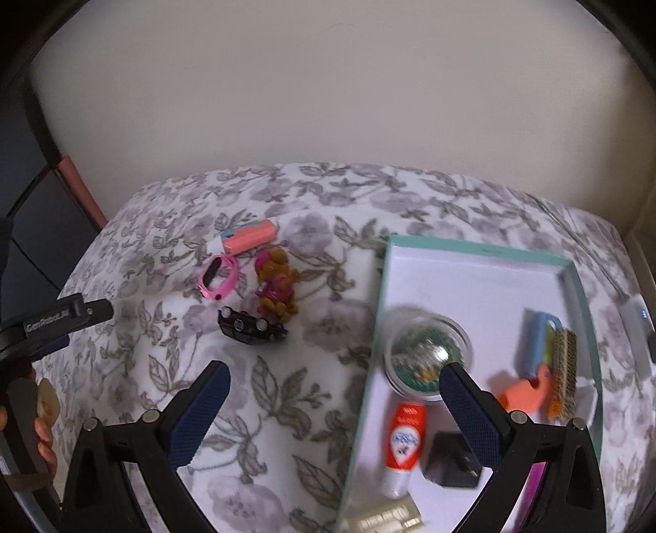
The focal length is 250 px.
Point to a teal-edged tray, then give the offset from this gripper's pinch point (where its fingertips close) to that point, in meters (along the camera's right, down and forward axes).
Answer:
(484, 248), offset (0.158, -0.080, 0.101)

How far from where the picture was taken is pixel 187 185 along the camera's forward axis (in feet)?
1.652

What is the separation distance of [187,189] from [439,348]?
59.7 cm

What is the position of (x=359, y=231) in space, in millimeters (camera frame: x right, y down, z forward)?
(32, -70, 298)

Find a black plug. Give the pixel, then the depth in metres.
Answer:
(450,461), 0.113 metres

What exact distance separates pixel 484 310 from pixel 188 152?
70.2 cm

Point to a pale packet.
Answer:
(386, 521)

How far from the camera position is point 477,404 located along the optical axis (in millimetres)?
71

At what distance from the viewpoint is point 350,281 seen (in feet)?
0.867

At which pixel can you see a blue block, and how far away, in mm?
(534,340), 173 mm

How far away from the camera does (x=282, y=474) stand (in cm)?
16.6

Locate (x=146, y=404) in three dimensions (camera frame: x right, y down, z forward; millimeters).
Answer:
(-218, 134, 212)

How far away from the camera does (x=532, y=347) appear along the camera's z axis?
0.559ft

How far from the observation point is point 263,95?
353mm

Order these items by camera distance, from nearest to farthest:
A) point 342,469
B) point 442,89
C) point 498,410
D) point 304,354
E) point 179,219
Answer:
1. point 498,410
2. point 342,469
3. point 304,354
4. point 442,89
5. point 179,219

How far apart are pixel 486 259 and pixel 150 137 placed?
2.748 ft

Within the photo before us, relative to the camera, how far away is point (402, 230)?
0.291 meters

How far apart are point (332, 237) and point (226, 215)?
0.203 m

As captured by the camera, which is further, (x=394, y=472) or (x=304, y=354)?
(x=304, y=354)

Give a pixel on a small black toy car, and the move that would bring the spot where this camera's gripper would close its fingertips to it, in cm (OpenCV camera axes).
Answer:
[251, 325], offset (-7.5, -0.3, 9.1)

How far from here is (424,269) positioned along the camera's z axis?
25.4 cm

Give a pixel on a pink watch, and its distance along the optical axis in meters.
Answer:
(217,279), 0.299 meters

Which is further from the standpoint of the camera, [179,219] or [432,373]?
[179,219]
